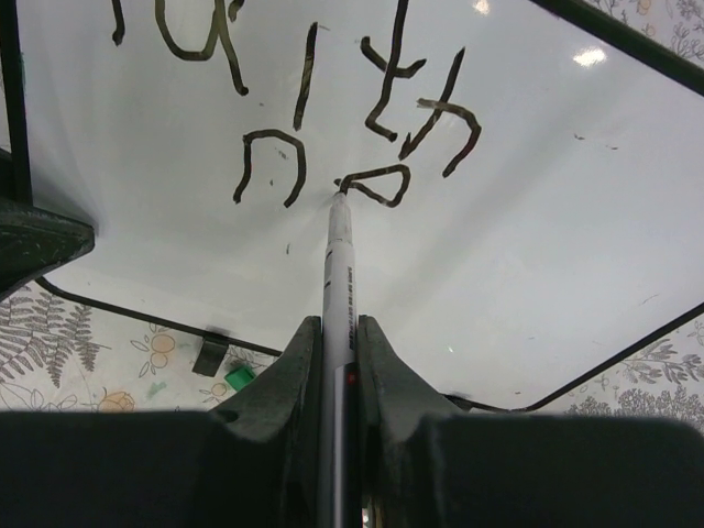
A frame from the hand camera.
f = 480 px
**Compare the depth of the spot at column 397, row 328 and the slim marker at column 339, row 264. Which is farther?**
The spot at column 397, row 328.

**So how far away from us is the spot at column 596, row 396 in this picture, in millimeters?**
Approx. 360 mm.

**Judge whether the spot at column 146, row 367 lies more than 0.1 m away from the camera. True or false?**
True.

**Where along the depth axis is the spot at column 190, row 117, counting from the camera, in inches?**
Approx. 6.3 in.

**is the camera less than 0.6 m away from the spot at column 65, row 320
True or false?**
True.

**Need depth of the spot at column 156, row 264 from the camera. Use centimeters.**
Approx. 22.0 cm.

